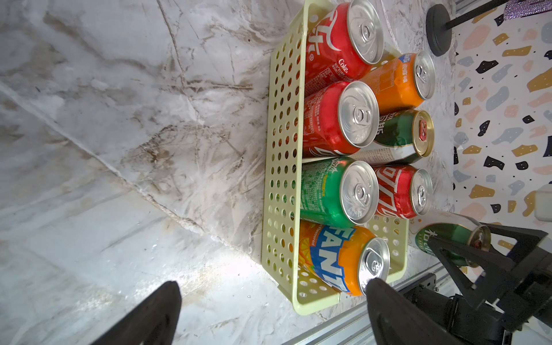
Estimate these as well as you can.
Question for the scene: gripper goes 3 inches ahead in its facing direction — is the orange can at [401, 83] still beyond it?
yes
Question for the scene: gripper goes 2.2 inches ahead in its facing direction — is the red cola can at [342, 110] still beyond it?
yes
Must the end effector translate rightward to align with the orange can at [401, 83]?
yes
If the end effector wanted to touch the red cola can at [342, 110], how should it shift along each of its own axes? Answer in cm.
It's 6.0 centimetres to the right, 6.2 centimetres up and 11.1 centimetres forward in the gripper's frame.
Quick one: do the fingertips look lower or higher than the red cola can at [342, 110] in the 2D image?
The fingertips are lower in the 2D image.
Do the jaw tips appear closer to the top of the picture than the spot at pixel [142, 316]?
Yes.
